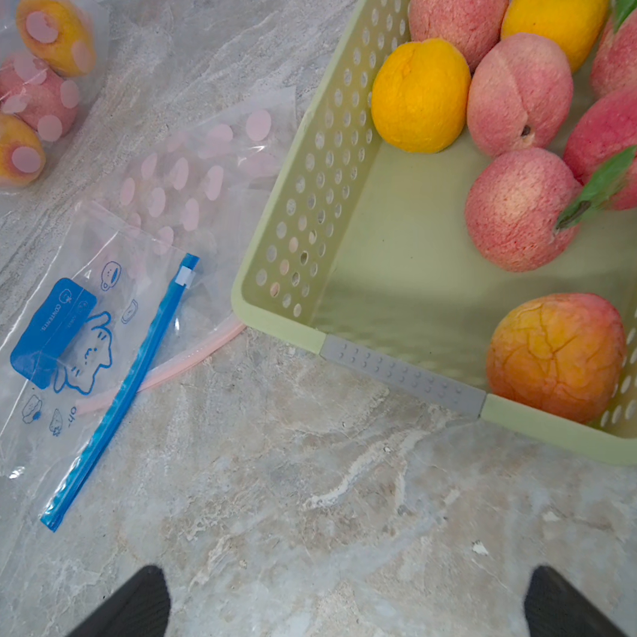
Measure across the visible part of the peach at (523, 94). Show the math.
Physical size ≈ 6.0 cm
Edge pixels: (468, 94), (572, 94)
Apparent size = 572 - 468 = 104 px
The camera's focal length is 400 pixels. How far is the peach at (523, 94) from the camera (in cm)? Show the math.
Depth = focal length · physical size / apparent size = 400 · 6.0 / 104 = 23.1 cm
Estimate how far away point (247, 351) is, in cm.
31.7
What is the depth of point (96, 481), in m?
0.327
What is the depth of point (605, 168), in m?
0.217
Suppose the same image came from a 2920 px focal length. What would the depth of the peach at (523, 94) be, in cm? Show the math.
Depth = focal length · physical size / apparent size = 2920 · 6.0 / 104 = 168.5 cm
